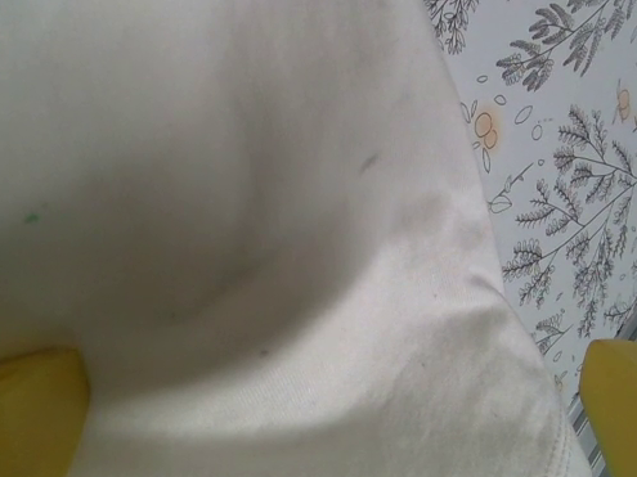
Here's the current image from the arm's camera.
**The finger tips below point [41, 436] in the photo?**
no

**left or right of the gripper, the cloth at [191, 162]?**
left

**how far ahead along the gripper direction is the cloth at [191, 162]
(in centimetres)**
about 2.6 cm

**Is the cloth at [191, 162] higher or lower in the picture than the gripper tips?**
higher

